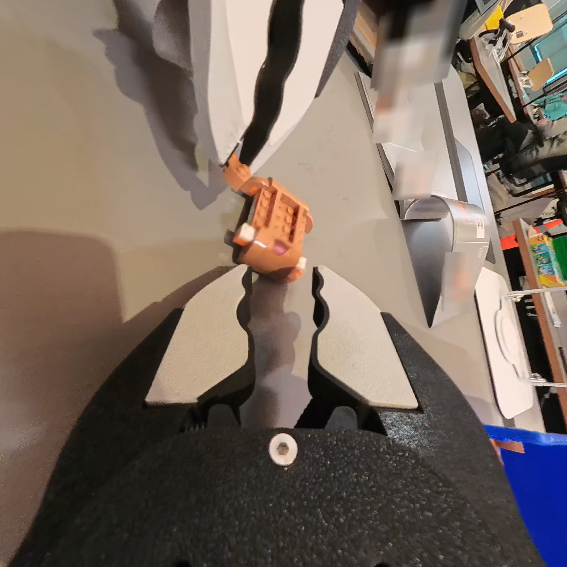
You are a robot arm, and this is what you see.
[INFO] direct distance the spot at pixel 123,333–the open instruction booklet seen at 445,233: 16.1 in
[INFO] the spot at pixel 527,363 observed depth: 17.1 in
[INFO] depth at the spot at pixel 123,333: 4.4 in
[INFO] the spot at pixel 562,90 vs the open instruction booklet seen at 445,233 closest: the open instruction booklet seen at 445,233
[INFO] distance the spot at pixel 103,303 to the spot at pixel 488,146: 165.5 in
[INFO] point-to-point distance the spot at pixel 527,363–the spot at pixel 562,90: 175.8 in
